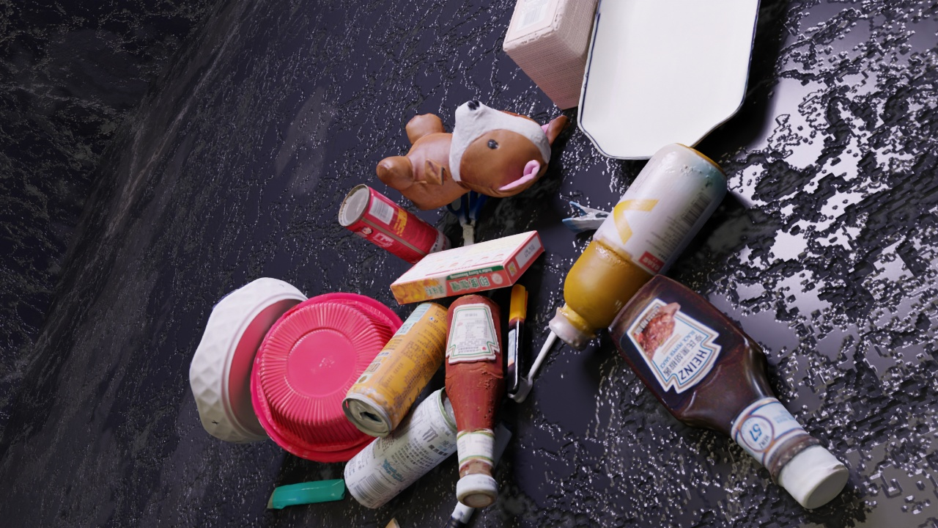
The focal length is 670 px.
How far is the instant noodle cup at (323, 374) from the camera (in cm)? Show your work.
Opposite edges: (340, 292), (298, 457)
Real size ≈ 18.5 cm
Size in the image = √((340 - 298)² + (457 - 292)²) = 170 px
Depth = focal length · real size / size in the image = 670 · 18.5 / 170 = 72.9 cm
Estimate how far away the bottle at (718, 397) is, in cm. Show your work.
Opposite edges: (633, 296), (833, 499)
Real size ≈ 20.3 cm
Size in the image = √((833 - 633)² + (499 - 296)²) = 285 px
Depth = focal length · real size / size in the image = 670 · 20.3 / 285 = 47.7 cm
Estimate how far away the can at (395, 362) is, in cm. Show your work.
Opposite edges: (447, 309), (355, 426)
Real size ≈ 15.1 cm
Size in the image = √((447 - 355)² + (426 - 309)²) = 149 px
Depth = focal length · real size / size in the image = 670 · 15.1 / 149 = 67.9 cm
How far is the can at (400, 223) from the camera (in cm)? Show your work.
Opposite edges: (349, 191), (446, 249)
Real size ≈ 13.3 cm
Size in the image = √((446 - 349)² + (249 - 191)²) = 113 px
Depth = focal length · real size / size in the image = 670 · 13.3 / 113 = 78.9 cm
